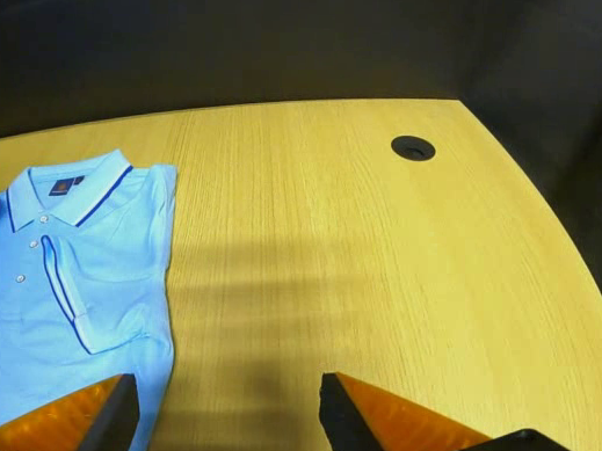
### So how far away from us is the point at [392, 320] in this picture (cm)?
The point at [392, 320] sits about 27.8 centimeters away.

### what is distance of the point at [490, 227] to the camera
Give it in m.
It's 0.352 meters away.

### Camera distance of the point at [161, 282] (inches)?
The camera is 11.2 inches from the point at [161, 282].

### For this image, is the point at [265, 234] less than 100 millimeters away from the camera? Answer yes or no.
no

